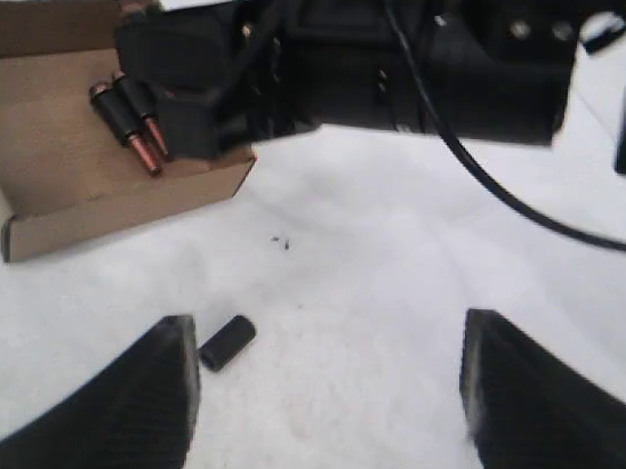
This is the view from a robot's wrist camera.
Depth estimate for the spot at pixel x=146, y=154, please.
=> ~373 mm
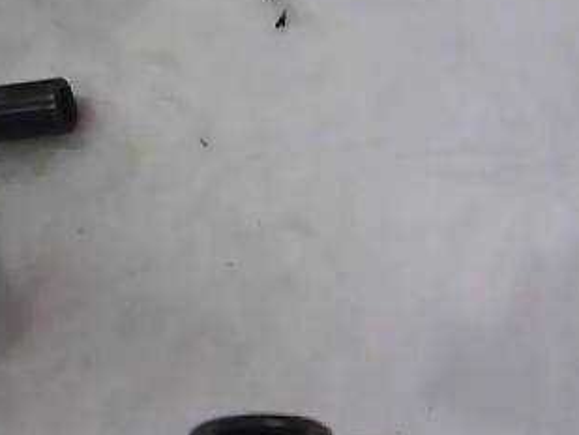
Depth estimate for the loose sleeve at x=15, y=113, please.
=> ~265 mm
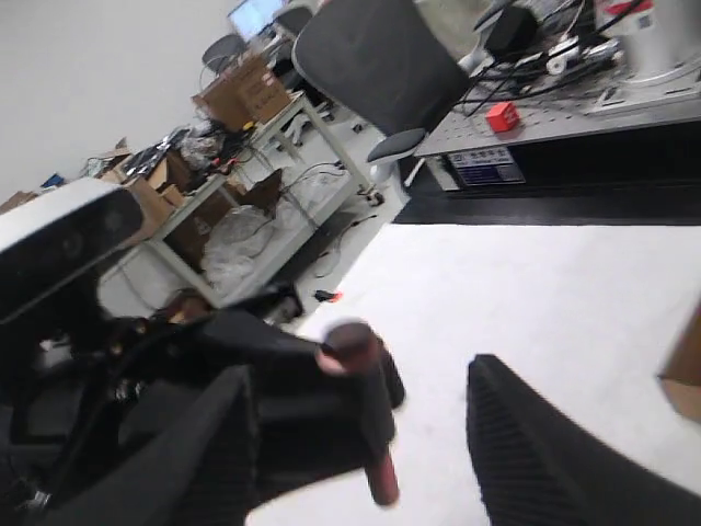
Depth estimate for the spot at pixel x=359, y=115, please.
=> ~1476 mm
